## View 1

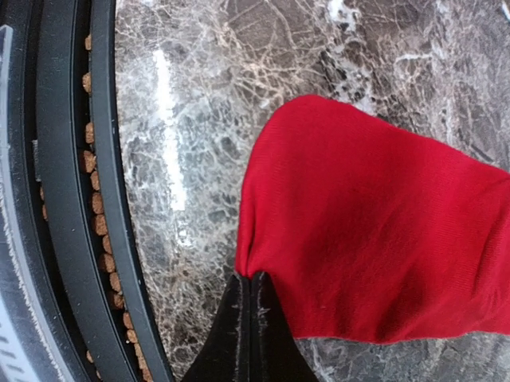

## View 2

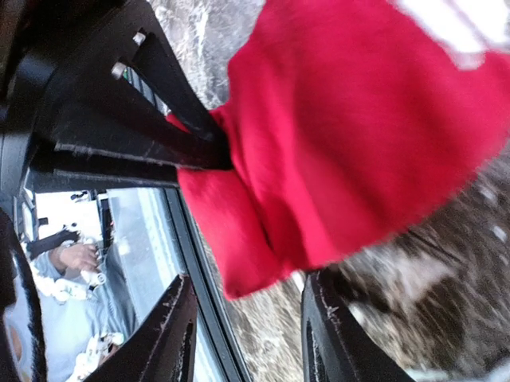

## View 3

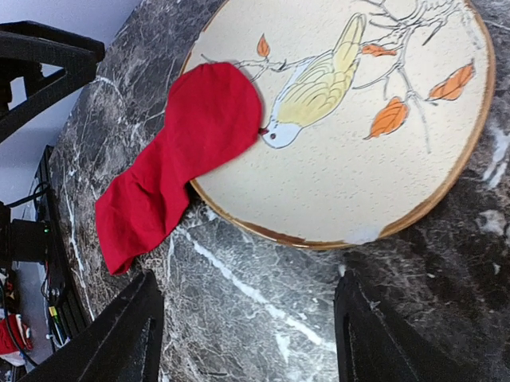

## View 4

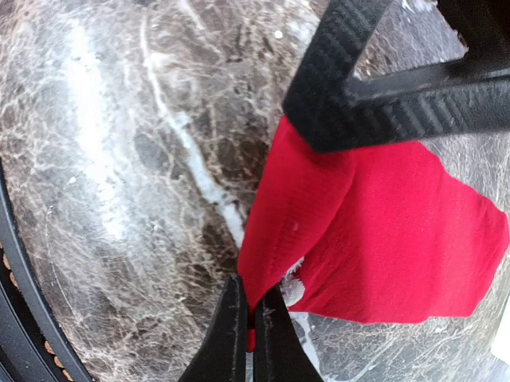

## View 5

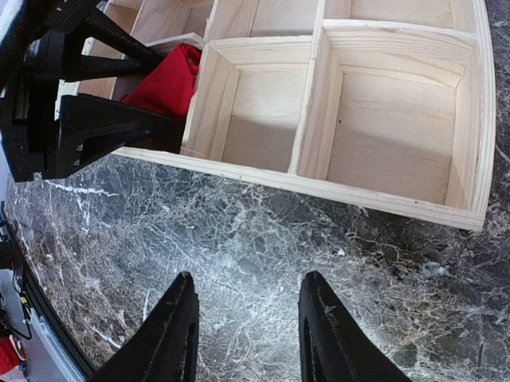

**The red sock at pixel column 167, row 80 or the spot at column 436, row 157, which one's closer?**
the spot at column 436, row 157

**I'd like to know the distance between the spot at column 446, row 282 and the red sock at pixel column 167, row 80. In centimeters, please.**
around 20.4 centimeters

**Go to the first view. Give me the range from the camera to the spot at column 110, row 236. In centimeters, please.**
around 9.2 centimeters

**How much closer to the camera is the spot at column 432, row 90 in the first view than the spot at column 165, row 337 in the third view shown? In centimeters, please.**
10.5 centimeters

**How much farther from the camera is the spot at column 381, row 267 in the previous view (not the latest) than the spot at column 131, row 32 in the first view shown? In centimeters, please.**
2.2 centimeters

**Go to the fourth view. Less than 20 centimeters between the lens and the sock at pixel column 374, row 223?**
yes

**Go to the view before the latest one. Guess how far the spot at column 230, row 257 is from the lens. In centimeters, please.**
around 9.2 centimeters

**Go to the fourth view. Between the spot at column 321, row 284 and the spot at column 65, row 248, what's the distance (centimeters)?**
around 9.5 centimeters

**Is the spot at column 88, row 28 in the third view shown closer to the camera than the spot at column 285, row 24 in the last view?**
no

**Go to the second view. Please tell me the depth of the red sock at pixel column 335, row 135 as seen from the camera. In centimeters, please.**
around 7.3 centimeters

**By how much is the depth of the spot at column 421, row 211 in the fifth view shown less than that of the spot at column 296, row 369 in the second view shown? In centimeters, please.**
2.1 centimeters

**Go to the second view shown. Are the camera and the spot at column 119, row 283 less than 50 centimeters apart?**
no

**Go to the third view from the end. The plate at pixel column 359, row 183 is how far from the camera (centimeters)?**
around 12.2 centimeters

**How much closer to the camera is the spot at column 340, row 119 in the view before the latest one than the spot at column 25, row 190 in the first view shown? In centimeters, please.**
3.4 centimeters

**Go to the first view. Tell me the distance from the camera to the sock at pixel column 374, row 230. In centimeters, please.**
around 8.6 centimeters

